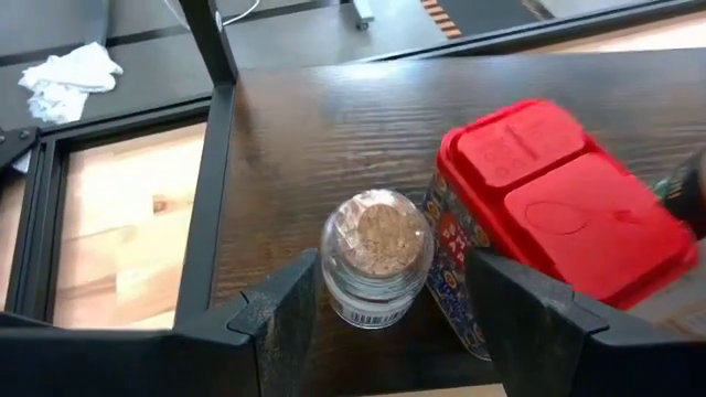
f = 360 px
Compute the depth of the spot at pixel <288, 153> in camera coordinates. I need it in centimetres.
21.1
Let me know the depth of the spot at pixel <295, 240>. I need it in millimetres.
182
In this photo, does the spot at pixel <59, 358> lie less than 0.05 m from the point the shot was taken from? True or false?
True.
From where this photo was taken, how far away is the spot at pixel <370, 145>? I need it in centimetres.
21.3
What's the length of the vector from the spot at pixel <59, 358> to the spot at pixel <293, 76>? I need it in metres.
0.232
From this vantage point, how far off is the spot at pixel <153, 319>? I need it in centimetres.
26.7
